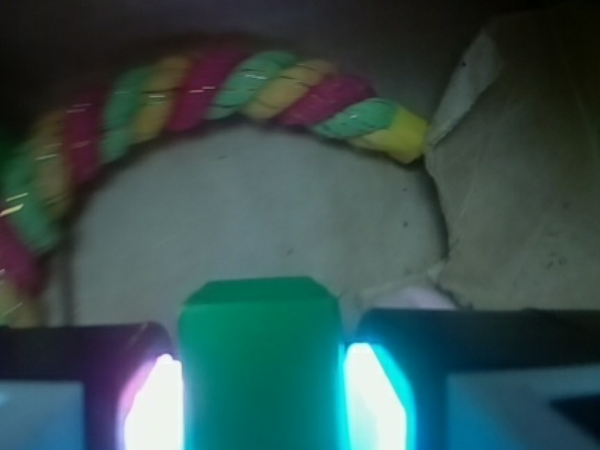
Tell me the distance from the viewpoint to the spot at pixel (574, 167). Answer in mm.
Approx. 131 millimeters
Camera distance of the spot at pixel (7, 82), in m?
Approx. 0.106 meters
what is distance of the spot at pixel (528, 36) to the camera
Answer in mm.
Approx. 122 millimeters
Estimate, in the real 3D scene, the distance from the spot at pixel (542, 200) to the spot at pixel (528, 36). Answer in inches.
Approx. 1.7 inches
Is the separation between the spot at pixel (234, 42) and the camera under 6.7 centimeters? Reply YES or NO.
NO
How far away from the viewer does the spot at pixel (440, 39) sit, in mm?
Approx. 125 millimeters
